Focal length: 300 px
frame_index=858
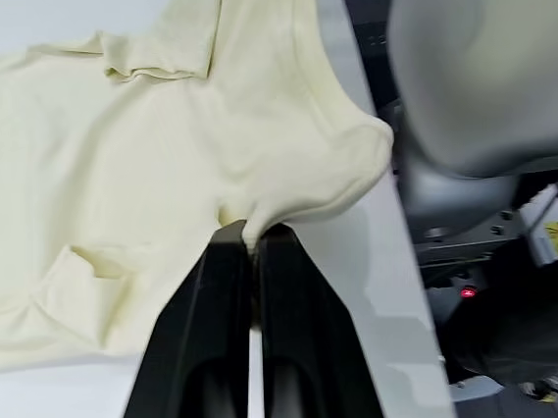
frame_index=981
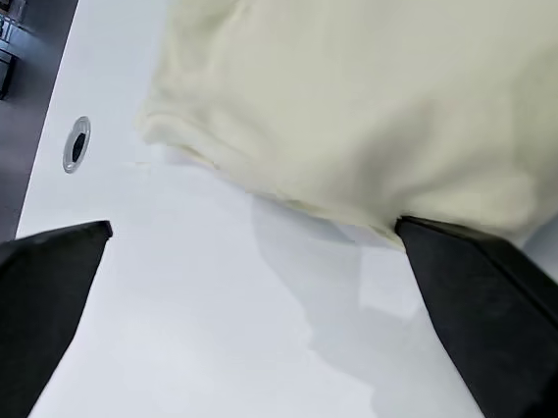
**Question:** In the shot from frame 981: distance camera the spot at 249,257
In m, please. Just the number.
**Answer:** 0.163

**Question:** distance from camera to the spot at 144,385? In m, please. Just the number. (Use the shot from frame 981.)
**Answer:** 0.185

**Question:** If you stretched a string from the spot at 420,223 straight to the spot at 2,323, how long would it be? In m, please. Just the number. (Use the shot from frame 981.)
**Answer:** 0.096

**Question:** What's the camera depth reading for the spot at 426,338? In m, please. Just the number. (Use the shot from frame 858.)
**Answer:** 0.183

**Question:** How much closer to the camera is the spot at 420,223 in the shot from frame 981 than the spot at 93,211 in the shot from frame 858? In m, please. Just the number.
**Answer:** 0.153

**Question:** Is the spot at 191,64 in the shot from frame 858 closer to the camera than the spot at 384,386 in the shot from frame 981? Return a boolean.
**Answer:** false

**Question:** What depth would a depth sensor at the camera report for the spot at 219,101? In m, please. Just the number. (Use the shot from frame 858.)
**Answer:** 0.248

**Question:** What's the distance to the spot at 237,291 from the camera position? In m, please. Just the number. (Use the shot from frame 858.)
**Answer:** 0.062

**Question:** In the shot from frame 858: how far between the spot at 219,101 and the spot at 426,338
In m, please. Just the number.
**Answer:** 0.229

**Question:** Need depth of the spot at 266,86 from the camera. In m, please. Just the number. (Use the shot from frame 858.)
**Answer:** 0.232

